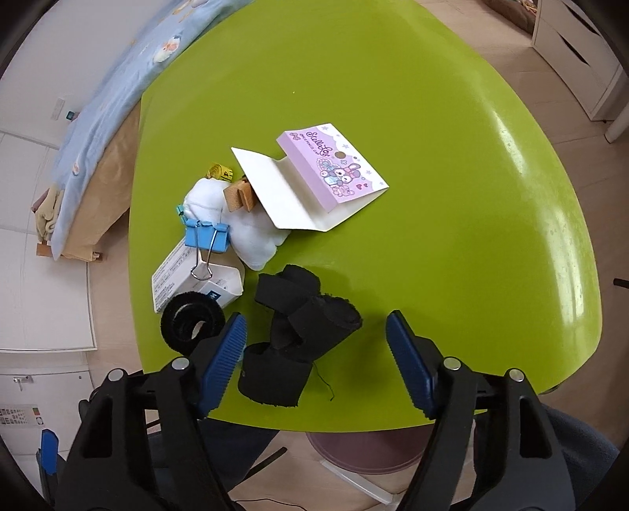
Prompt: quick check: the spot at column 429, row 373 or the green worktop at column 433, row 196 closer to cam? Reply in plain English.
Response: The spot at column 429, row 373, by the look of it.

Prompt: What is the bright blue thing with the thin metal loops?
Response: It is a binder clip.

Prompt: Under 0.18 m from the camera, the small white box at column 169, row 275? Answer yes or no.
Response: Yes

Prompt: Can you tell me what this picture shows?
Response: A pair of black gripper fingers with blue pads reaches toward a cluster of small objects, including a purple and white card and some black fabric, on a shiny green table.

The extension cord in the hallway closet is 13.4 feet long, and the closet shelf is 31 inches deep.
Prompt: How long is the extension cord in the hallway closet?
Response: The extension cord is 13.4 feet long.

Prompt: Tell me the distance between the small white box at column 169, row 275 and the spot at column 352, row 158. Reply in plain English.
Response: It's about 0.138 m.

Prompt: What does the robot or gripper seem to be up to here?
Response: Handling small items on a table

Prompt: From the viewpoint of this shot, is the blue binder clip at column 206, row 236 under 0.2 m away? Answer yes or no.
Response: Yes

